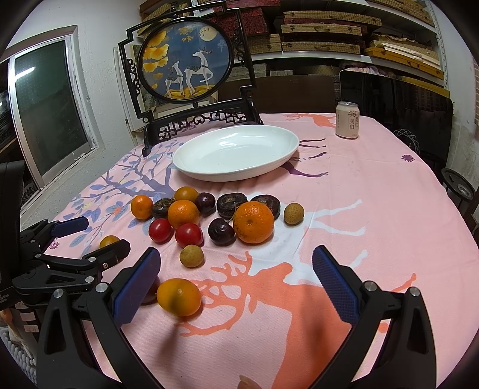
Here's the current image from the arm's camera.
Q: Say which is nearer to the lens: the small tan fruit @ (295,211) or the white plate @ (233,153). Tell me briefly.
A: The small tan fruit, it seems.
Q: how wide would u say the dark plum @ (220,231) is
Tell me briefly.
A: 3.2 cm wide.
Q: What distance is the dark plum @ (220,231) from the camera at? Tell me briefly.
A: It's roughly 19.8 cm from the lens.
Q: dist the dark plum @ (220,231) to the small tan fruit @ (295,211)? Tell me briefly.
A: I'd say 8.8 cm.
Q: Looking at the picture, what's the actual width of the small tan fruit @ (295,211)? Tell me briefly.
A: Roughly 2.5 cm.
